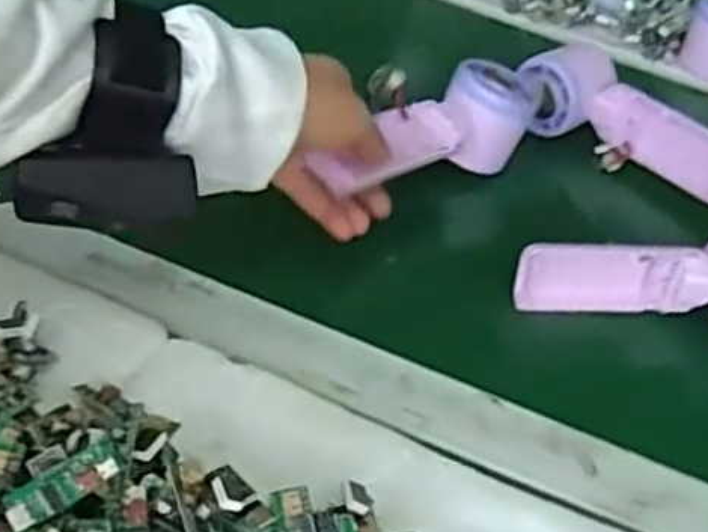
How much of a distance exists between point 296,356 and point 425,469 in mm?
90

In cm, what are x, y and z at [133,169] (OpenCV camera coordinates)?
(-9.0, -3.9, 37.0)

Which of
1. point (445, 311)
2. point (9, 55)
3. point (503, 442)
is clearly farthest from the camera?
point (445, 311)

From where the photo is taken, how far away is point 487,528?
36.2 centimetres

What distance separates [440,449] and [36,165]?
21.0cm

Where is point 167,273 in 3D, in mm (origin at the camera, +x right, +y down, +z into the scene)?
(-96, 4, 464)

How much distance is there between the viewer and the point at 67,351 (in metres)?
0.409

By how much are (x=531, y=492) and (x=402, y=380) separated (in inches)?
3.25

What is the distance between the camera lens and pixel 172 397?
393 mm

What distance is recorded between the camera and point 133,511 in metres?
0.312

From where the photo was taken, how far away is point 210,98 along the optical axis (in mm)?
379

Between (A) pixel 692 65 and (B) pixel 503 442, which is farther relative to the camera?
(A) pixel 692 65

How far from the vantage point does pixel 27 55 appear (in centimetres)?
34.0

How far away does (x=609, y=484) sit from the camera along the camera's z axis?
0.393 metres

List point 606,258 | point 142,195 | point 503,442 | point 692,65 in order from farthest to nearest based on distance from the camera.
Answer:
point 692,65 > point 606,258 > point 503,442 > point 142,195

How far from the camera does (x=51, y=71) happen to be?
347 mm

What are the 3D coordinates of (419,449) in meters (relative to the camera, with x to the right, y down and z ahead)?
(0.030, 0.083, 0.389)

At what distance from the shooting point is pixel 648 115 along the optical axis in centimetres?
56.4

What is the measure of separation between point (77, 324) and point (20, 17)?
15.0 cm

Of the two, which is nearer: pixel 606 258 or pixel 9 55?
pixel 9 55

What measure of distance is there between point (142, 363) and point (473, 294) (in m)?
0.249

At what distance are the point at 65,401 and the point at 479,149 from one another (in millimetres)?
285

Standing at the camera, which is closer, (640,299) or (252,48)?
(252,48)
